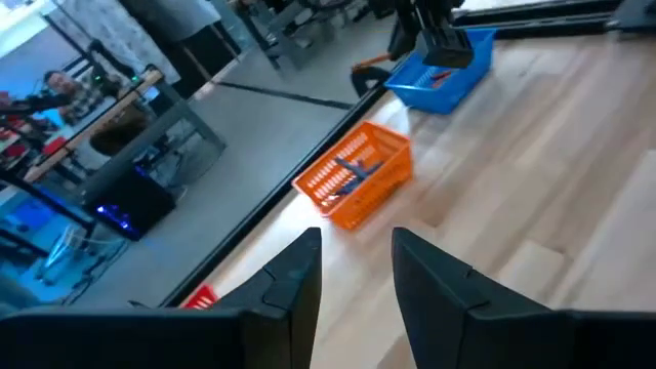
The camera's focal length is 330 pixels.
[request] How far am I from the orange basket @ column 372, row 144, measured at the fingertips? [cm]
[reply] 42 cm
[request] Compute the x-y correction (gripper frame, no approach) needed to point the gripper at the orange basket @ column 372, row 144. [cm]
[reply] 5 cm right, 6 cm down
